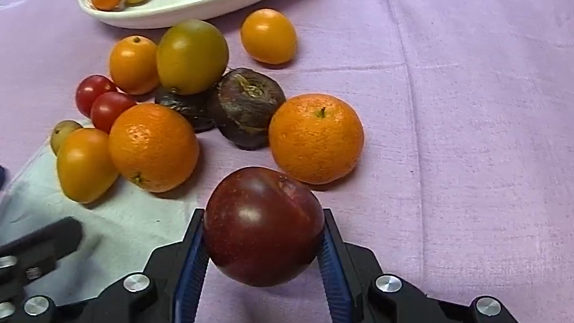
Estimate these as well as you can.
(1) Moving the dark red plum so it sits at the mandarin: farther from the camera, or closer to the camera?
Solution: farther
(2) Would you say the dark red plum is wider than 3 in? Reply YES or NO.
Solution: NO
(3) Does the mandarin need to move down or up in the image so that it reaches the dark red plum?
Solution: down
